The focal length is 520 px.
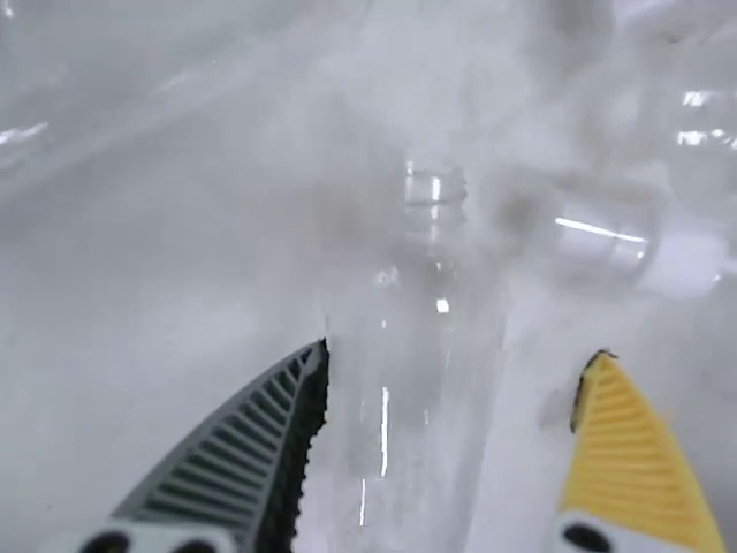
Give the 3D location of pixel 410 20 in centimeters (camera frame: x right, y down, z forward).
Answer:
(1.0, -6.1, 12.2)

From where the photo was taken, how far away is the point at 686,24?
11.7 centimetres

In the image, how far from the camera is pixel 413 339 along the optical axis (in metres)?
0.15

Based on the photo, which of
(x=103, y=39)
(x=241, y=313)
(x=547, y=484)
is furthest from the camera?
(x=547, y=484)

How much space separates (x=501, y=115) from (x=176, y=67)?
0.08 m

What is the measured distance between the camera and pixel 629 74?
126mm

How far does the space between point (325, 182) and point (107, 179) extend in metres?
0.06

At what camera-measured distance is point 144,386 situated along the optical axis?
0.16m

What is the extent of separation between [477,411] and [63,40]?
15.1cm

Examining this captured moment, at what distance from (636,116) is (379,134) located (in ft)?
0.21

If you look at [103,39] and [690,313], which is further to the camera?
[690,313]

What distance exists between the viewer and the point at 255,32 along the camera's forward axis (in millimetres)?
123

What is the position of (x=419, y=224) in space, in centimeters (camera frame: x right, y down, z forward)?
(1.4, -1.5, 14.1)

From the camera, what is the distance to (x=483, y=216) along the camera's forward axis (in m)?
0.14

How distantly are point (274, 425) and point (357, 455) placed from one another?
0.08 meters

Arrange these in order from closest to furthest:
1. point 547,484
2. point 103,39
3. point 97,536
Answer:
point 97,536, point 103,39, point 547,484

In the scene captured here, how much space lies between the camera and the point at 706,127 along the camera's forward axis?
0.431 ft

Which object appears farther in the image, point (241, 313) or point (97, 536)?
point (241, 313)

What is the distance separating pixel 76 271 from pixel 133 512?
0.293 ft

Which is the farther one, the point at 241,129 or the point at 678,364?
the point at 678,364

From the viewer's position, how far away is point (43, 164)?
133 mm

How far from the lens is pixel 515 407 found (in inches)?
6.48

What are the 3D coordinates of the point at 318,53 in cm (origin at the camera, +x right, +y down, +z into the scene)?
(-1.2, -5.4, 12.5)
